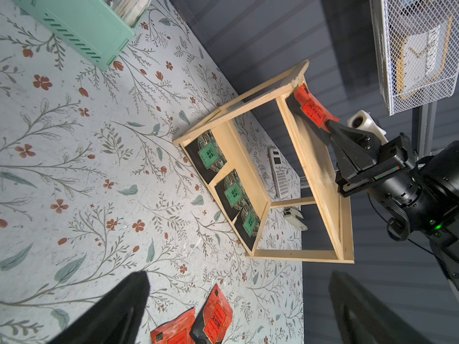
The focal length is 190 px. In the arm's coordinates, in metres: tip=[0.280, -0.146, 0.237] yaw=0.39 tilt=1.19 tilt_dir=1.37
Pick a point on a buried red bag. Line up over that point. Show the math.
Buried red bag: at (215, 317)
Where the gripper would land: (73, 270)
Gap right in the picture ≈ 0.231 m
Gap up in the picture ≈ -0.079 m
Picture right, in the arm's axes = (cos(yaw), sin(yaw)) = (cos(0.39), sin(0.39)) = (0.925, 0.380)
Picture up, in the arm's axes = (-sin(yaw), cos(yaw)) = (-0.380, 0.925)
Move = gap right × picture right + gap up × picture up = 0.231 × (0.925, 0.380) + (-0.079) × (-0.380, 0.925) = (0.244, 0.015) m
Target = tip + move = (0.280, -0.146) + (0.244, 0.015) = (0.524, -0.131) m
Distance to move = √(0.244² + 0.015²) = 0.244 m
Lined up before the move (within 0.02 m)? 0.244 ≥ 0.02, so no
